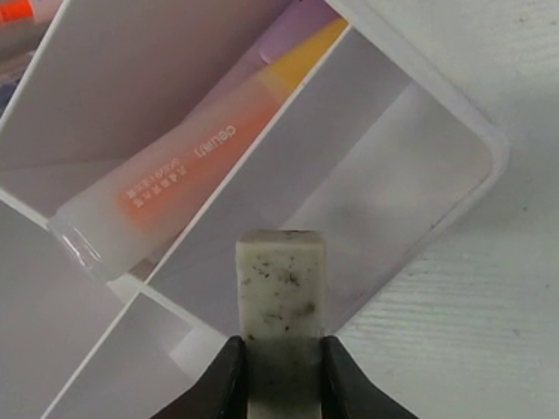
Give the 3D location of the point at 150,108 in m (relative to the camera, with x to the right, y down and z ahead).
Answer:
(-0.041, -0.032, 0.191)

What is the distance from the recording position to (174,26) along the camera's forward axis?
170 mm

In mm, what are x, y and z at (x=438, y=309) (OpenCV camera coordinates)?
(63, 40, 230)

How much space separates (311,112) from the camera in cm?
16.1

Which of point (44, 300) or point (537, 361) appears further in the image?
point (44, 300)

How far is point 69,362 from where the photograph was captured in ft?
0.814

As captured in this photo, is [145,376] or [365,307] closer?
[365,307]

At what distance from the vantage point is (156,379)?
0.272 metres

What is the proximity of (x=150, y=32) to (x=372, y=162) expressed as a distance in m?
0.100

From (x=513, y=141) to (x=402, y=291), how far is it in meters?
0.071

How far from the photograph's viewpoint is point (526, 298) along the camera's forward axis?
215 mm

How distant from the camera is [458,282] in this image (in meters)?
0.225

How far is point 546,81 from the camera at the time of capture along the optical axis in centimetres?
20.2

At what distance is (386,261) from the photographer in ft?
0.761

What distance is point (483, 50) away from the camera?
0.210m

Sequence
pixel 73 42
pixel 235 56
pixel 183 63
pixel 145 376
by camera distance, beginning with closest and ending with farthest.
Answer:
pixel 73 42, pixel 183 63, pixel 235 56, pixel 145 376

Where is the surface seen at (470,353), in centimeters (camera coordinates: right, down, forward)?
(7.6, 5.7, 22.7)

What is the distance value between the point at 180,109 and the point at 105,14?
0.190 ft

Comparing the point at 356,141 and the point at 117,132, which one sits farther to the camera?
the point at 356,141

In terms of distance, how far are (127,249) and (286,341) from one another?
4.9 cm

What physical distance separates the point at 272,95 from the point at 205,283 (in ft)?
0.197

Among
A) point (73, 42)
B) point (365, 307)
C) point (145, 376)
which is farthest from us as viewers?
point (145, 376)

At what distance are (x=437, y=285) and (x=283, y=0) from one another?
0.390 feet
